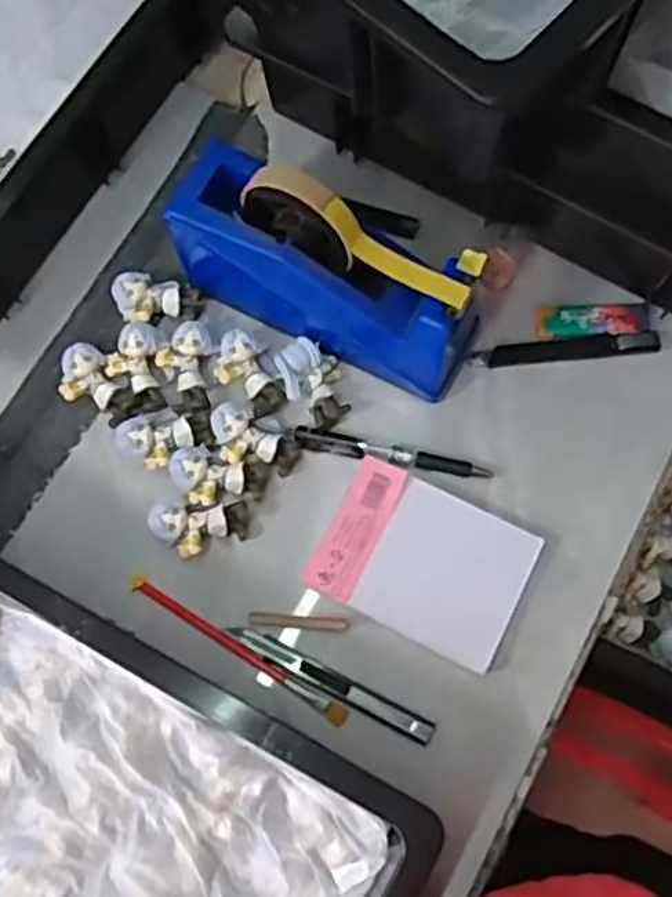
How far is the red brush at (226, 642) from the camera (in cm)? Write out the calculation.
Opposite edges: (130, 582), (345, 721)
Actual size parallel to the image plane ≈ 16.2 cm
Size in pixels = sqrt((345 - 130)^2 + (721 - 582)^2) = 256 px
Focal length ≈ 810 px
Depth = focal length * actual size / size in pixels = 810 * 16.2 / 256 = 51.3 cm
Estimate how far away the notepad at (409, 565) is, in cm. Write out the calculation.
Opposite edges: (331, 520), (516, 610)
Actual size parallel to the image plane ≈ 13.5 cm
Size in pixels = sqrt((516 - 331)^2 + (610 - 520)^2) = 206 px
Depth = focal length * actual size / size in pixels = 810 * 13.5 / 206 = 53.1 cm
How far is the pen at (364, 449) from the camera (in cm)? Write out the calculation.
Opposite edges: (266, 430), (492, 472)
Actual size parallel to the image plane ≈ 15.6 cm
Size in pixels = sqrt((492 - 266)^2 + (472 - 430)^2) = 230 px
Depth = focal length * actual size / size in pixels = 810 * 15.6 / 230 = 54.9 cm
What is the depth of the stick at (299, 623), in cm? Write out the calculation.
Opposite edges: (247, 618), (351, 625)
Actual size parallel to the image plane ≈ 6.6 cm
Size in pixels = sqrt((351 - 247)^2 + (625 - 618)^2) = 104 px
Depth = focal length * actual size / size in pixels = 810 * 6.6 / 104 = 51.4 cm
